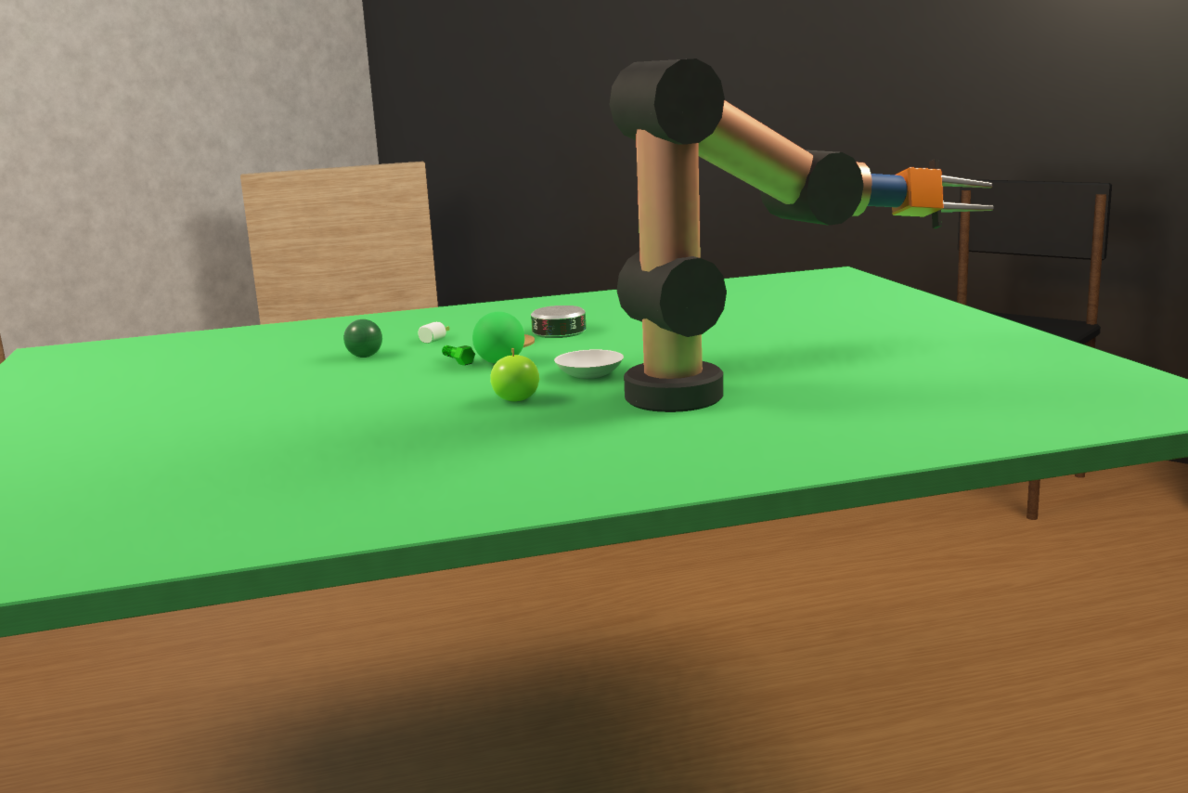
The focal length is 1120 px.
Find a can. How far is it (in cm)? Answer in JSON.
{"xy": [558, 321], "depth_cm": 171.1}
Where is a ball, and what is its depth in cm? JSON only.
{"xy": [497, 336], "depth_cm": 154.5}
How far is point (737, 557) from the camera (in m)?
2.88
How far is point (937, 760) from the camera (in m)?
2.02
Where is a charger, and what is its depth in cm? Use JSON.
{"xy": [432, 332], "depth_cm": 172.1}
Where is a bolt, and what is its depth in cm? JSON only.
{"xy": [459, 354], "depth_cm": 158.3}
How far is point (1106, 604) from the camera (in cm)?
254.6
